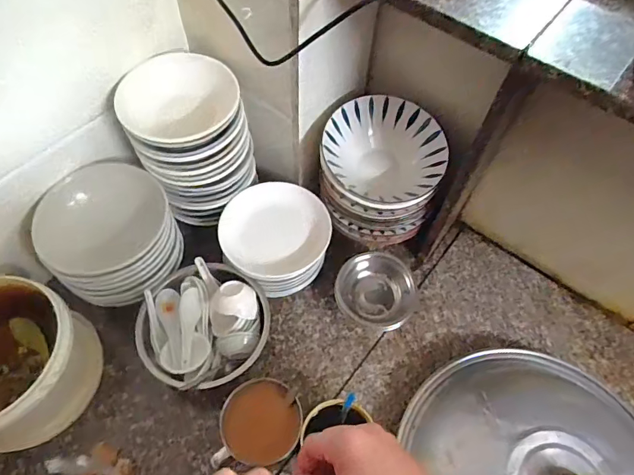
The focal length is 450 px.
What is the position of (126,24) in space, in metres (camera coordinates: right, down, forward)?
(-0.263, -0.295, 0.617)

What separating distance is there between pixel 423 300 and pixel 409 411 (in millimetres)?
191

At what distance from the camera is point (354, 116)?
2.300 ft

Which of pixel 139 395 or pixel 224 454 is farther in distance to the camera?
pixel 139 395

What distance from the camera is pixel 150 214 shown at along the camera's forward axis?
700 millimetres

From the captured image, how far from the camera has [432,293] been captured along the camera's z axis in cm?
76.8

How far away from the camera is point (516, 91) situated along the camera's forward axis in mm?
464

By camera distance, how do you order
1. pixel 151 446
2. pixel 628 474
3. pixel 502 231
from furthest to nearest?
pixel 502 231 > pixel 151 446 > pixel 628 474

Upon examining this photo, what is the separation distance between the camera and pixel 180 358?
64.8cm

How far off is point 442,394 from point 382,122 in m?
0.426

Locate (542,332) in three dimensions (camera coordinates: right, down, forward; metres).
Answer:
(0.376, 0.158, 0.740)

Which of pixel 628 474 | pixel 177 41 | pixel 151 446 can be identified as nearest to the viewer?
pixel 628 474

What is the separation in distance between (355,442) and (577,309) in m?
0.578

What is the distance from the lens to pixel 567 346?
2.394 ft

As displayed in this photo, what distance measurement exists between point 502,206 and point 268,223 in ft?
1.289

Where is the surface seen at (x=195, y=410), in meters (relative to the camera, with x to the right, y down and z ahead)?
(-0.180, 0.257, 0.662)

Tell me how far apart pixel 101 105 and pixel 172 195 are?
16.2 cm

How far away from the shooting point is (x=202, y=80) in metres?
0.653

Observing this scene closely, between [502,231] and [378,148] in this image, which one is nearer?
[378,148]

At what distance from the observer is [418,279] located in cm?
78.6

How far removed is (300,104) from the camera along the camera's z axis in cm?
63.9

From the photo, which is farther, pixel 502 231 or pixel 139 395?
pixel 502 231

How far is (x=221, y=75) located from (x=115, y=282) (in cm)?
34.7
